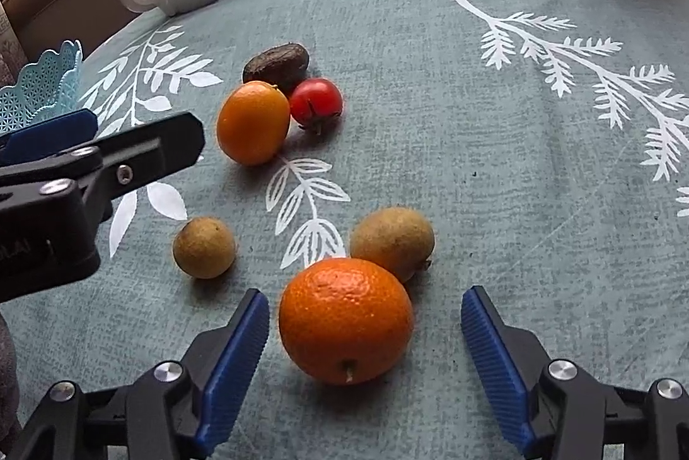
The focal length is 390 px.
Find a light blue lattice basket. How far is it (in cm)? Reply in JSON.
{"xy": [45, 92], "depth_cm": 31.7}
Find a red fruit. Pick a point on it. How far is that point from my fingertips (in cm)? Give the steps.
Where the fingertips would meet: pixel (368, 301), depth ≈ 12.9 cm
Red fruit: pixel (314, 103), depth ≈ 18.7 cm
Ahead = object depth - fingertip depth = 18.7 - 12.9 = 5.8 cm
Right of the fingertips ≈ -2.6 cm
Down from the fingertips ≈ -8.1 cm
Total distance = √(ahead² + right² + down²) = √(5.8² + (-2.6)² + (-8.1)²) = 10.3 cm
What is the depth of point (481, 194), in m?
0.153
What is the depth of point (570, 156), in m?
0.153
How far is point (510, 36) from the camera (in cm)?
21.4
